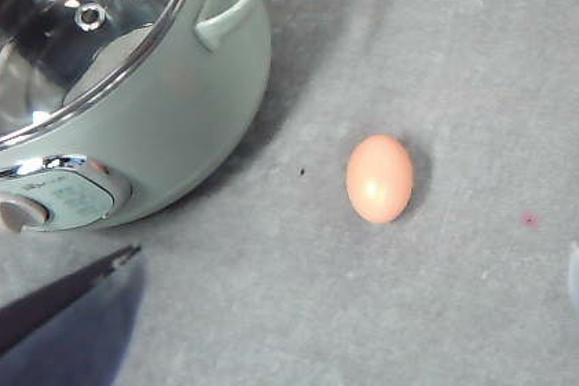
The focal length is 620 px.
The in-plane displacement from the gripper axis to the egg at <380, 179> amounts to 0.4 cm right and 8.6 cm down.
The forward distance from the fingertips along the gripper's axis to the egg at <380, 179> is 24.1 cm.
